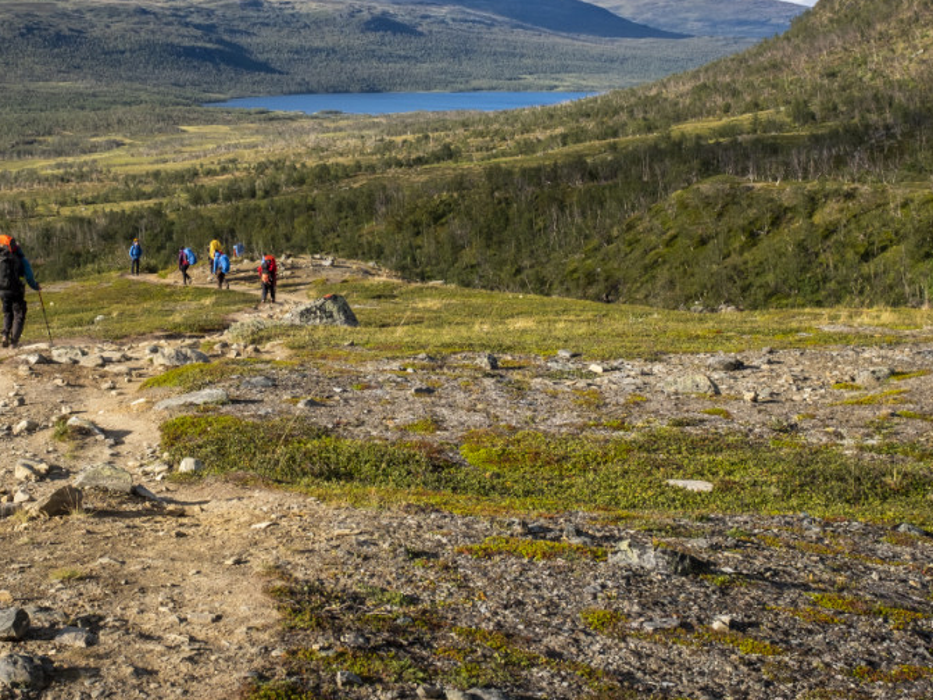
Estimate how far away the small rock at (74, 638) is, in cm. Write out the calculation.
Edges: (55, 635), (96, 640)
Actual span ≈ 33.7 cm
Span in pixels = √((96 − 55)² + (640 − 635)²) = 41 px
Focal length ≈ 900 px
Distance from the camera = focal length × actual span / span in pixels = 900 × 33.7 / 41 = 739.8 cm
